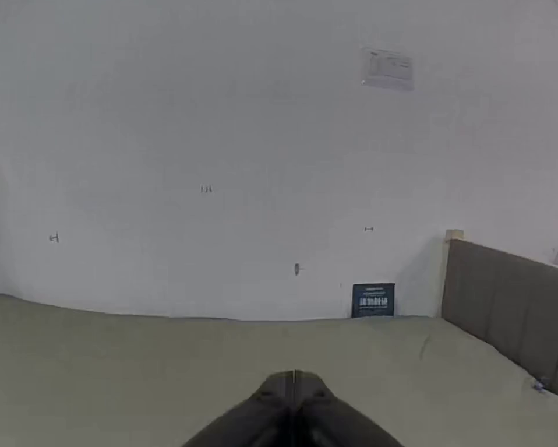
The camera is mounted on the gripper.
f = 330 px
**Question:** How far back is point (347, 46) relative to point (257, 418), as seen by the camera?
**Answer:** 106.4 cm

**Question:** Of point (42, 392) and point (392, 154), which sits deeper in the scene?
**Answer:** point (392, 154)

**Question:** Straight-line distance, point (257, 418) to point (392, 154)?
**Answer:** 123.4 cm

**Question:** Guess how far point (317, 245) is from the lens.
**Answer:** 120.6 cm

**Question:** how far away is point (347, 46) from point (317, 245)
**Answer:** 77.2 cm

